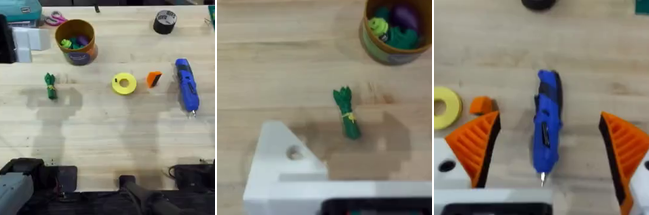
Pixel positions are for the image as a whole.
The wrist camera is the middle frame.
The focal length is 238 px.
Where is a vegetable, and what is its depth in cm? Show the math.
Location: (346, 112)
Edges: (340, 87), (353, 139)
Span in pixels = sqrt((353 - 340)**2 + (139 - 87)**2) = 54 px
True span ~ 10.4 cm
Depth = focal length * true span / span in pixels = 238 * 10.4 / 54 = 45.8 cm
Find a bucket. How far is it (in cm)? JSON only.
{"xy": [402, 19], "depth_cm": 45.8}
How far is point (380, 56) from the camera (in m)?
0.45
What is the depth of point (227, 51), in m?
0.50
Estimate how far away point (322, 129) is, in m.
0.45
